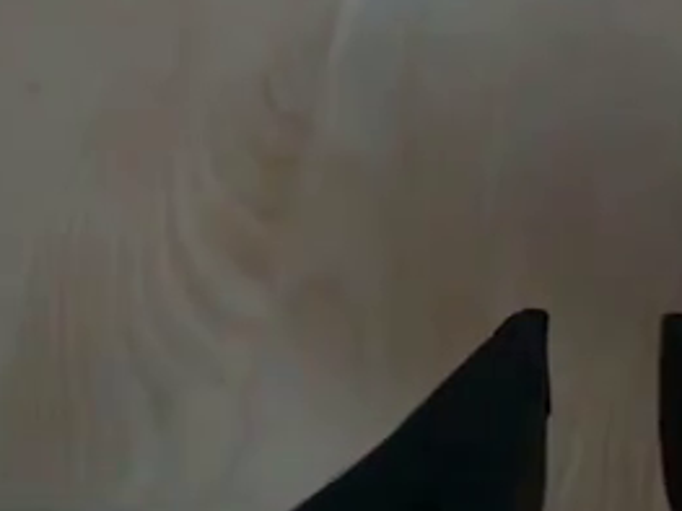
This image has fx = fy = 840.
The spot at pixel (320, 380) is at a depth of sixteen centimetres.
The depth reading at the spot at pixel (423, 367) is seventeen centimetres.
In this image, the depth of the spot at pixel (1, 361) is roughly seventeen centimetres.
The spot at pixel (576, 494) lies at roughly sixteen centimetres from the camera.
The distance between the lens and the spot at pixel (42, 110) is nineteen centimetres.
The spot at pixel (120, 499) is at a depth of sixteen centimetres.
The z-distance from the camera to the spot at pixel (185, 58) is nineteen centimetres.
